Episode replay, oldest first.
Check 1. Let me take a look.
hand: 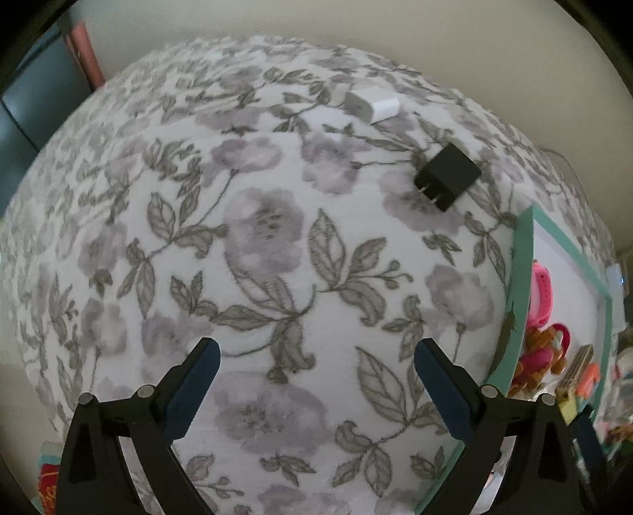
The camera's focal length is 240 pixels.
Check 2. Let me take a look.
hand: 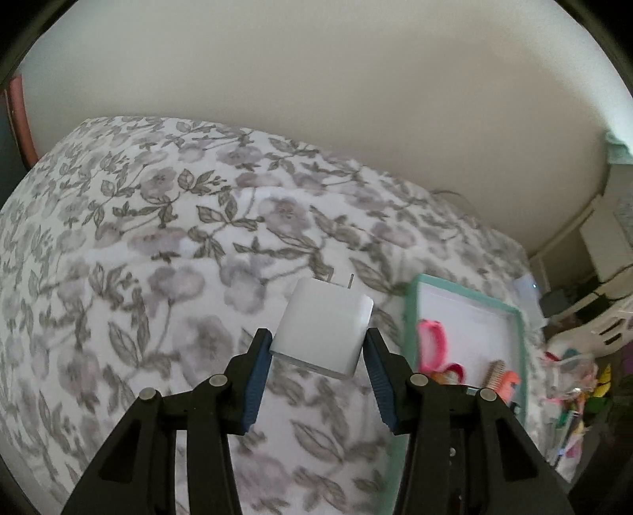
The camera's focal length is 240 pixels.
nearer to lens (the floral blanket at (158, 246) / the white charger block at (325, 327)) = the white charger block
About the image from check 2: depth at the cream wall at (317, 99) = 353 millimeters
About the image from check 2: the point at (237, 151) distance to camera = 350 millimeters
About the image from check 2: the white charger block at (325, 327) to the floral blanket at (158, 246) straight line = 236 millimeters
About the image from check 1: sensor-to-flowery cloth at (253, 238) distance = 166 millimeters
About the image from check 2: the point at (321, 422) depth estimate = 197 millimeters
